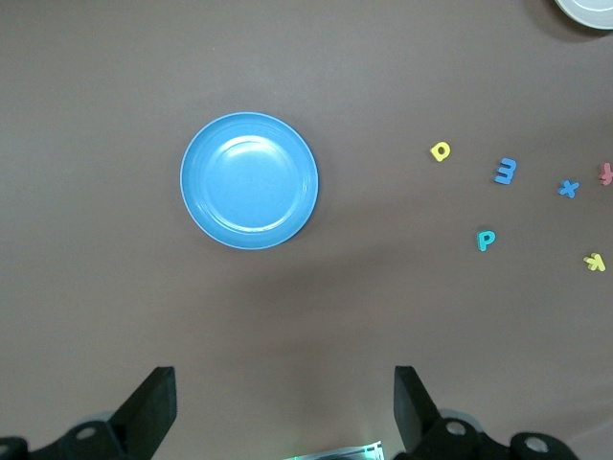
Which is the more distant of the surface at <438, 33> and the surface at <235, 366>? surface at <235, 366>
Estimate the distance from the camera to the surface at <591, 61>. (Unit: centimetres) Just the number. 52.7
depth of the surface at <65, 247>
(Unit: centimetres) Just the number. 57.2
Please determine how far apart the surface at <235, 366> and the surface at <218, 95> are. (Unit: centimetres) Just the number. 43.3
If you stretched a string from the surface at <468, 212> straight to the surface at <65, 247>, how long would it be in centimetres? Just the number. 62.9
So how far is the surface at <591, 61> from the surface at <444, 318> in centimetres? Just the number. 43.5
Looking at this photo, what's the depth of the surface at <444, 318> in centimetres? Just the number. 61.5
